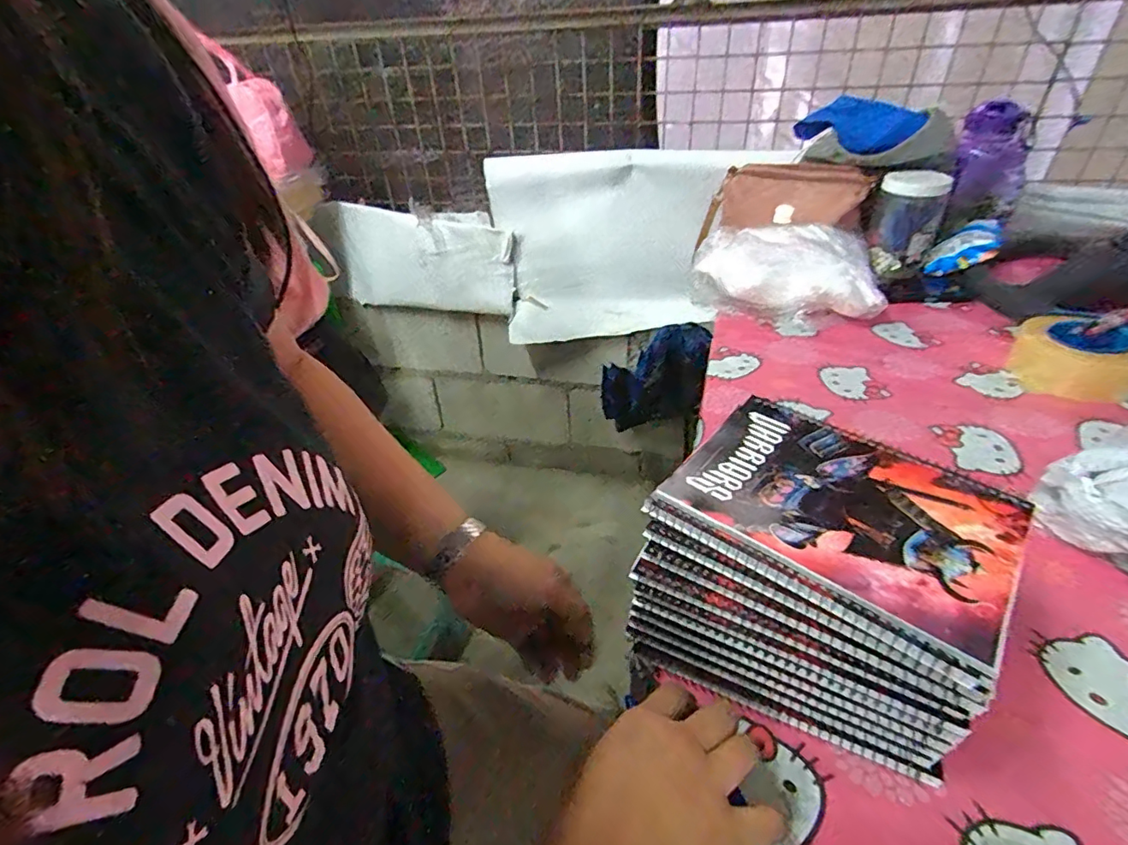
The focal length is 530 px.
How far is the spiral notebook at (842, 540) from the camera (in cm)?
35.7
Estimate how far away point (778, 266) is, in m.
0.817
